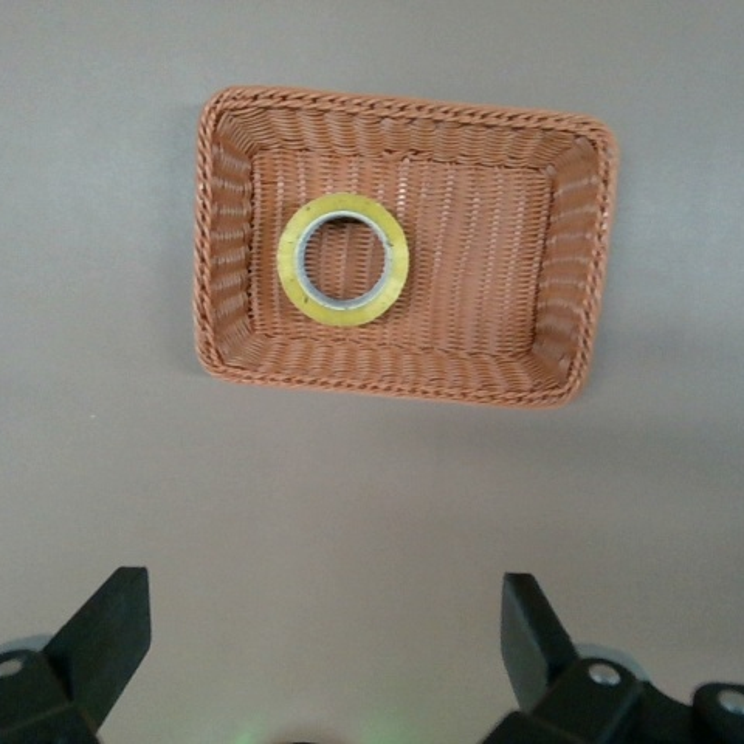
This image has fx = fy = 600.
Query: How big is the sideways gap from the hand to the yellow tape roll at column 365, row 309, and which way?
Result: Right: 1.0 centimetres.
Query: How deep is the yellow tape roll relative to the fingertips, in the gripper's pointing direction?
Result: 36.4 centimetres.
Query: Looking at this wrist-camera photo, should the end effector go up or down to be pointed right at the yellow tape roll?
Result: Up.
